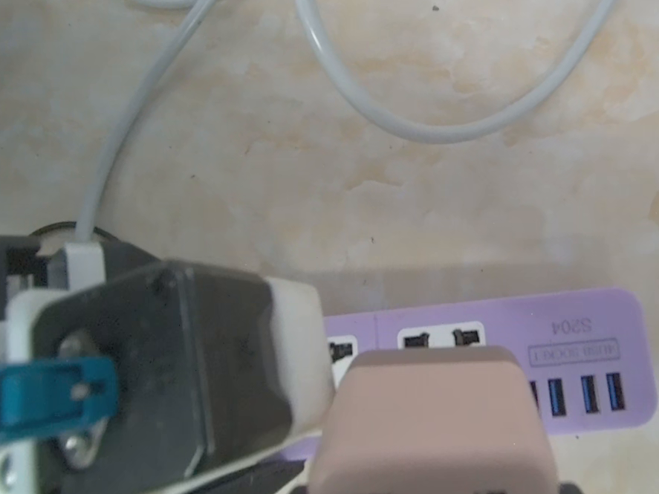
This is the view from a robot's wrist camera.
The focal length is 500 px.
how far away is the point at (374, 276) from the camera in this shot
[A] 41.5 centimeters
[B] 23.1 centimeters
[C] 134.6 centimeters
[D] 74.8 centimeters
B
From where the camera sits, does the pale pink plug block at (434, 466) lie nearer than the point at (368, 169)?
[A] Yes
[B] No
A
Please tell me the depth of the point at (417, 101) as seen from the camera.
[A] 37.1 centimeters
[B] 23.8 centimeters
[C] 15.3 centimeters
B
Work out whether the point at (180, 27) or the point at (250, 294) is the more distant one.
[A] the point at (180, 27)
[B] the point at (250, 294)
A
what is distance between the point at (180, 27) and the pale pink plug block at (434, 466)
[A] 25.3 centimeters
[B] 37.6 centimeters
A
Which sits closer to the camera, the point at (419, 202) or the point at (607, 309), in this frame?
[A] the point at (419, 202)
[B] the point at (607, 309)
B
How far is the point at (374, 276) from the point at (419, 202)?
[A] 3.8 centimeters
[B] 2.0 centimeters
A
